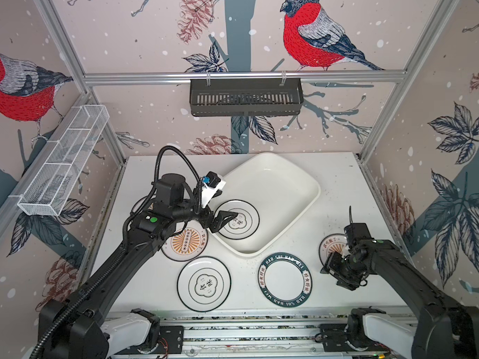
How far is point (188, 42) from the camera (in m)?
0.881
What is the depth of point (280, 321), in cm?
80.9
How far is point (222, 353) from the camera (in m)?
0.728
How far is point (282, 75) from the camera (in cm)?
92.7
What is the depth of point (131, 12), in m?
0.812
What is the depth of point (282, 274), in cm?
86.8
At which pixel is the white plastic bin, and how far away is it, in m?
(282, 194), 1.094 m
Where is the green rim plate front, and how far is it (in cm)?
(285, 279), 86.1 cm
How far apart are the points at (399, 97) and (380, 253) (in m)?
0.709
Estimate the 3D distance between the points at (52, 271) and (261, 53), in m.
1.015
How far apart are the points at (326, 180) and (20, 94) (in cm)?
114.0
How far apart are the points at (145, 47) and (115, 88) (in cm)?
21.3
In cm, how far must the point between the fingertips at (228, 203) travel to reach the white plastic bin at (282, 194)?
41.8
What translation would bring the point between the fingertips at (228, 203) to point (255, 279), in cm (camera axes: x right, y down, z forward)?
9.0, 26.9, 11.4
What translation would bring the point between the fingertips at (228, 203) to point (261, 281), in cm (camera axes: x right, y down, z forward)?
10.9, 27.1, 10.3
